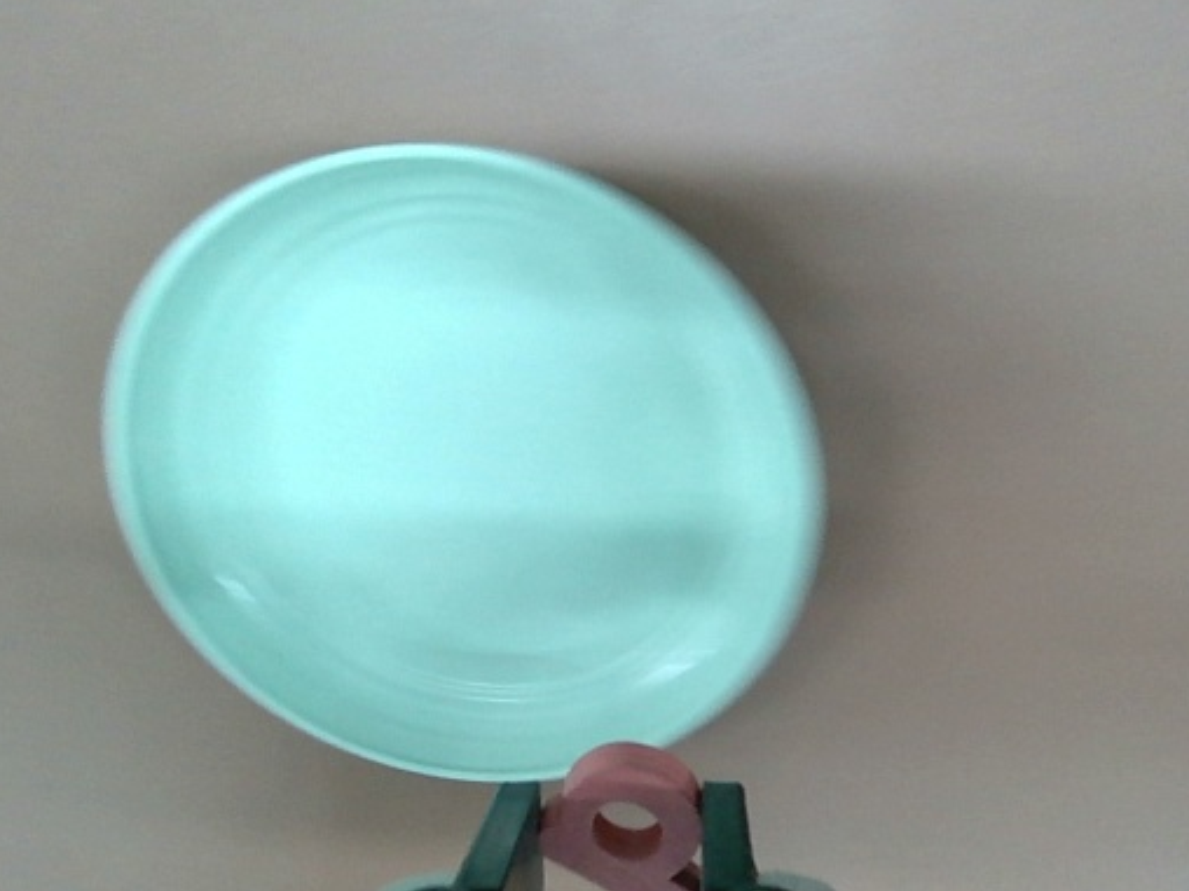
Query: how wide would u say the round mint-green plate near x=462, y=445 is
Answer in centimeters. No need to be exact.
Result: approximately 20 cm
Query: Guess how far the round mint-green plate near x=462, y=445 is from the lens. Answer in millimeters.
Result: approximately 271 mm
